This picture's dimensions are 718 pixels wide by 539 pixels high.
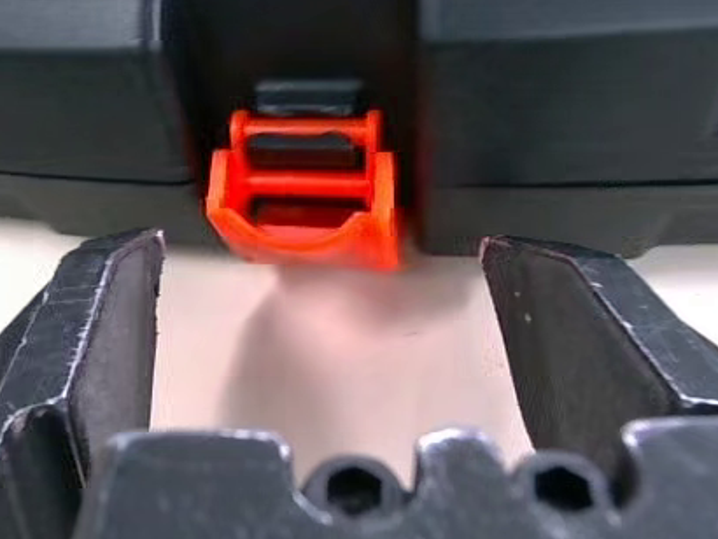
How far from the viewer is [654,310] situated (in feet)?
0.25

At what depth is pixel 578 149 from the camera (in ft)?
0.33

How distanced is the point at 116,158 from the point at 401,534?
0.08 m

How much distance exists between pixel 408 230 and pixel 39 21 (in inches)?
3.02

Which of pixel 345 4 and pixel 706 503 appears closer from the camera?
pixel 706 503

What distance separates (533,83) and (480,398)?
0.181 feet

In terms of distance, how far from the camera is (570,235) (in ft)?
0.39

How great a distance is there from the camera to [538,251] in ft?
0.32

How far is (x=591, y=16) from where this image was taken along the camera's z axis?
8.8 cm

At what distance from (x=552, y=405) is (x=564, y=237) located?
0.04 m

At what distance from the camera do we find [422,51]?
0.09 m

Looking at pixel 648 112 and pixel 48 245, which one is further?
pixel 48 245

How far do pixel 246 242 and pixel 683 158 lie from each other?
0.07m

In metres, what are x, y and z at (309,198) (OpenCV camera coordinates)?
(-0.008, -0.012, 0.112)

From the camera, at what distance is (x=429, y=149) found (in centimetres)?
10.4

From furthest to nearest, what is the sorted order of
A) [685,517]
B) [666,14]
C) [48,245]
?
[48,245] > [666,14] > [685,517]

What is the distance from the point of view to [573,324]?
84 millimetres

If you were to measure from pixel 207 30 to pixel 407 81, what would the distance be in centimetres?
3.1

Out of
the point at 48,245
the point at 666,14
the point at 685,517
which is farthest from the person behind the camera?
the point at 48,245

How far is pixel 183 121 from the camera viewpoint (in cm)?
10.4

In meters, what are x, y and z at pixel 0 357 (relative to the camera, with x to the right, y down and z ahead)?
(-0.035, 0.009, 0.065)

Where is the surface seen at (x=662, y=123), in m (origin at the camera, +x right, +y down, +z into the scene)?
(0.040, -0.020, 0.097)

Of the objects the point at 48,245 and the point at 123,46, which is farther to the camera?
the point at 48,245
